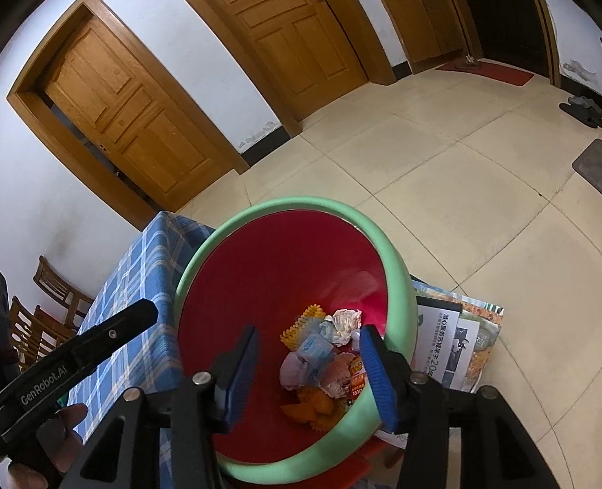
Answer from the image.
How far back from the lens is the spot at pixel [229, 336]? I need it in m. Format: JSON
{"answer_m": 0.294}
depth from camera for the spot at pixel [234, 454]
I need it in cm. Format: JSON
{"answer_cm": 13.6}
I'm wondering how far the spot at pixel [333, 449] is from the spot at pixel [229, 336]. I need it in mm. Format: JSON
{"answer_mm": 230}
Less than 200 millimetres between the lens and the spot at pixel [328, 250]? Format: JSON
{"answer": false}
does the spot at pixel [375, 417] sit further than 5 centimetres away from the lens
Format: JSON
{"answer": true}
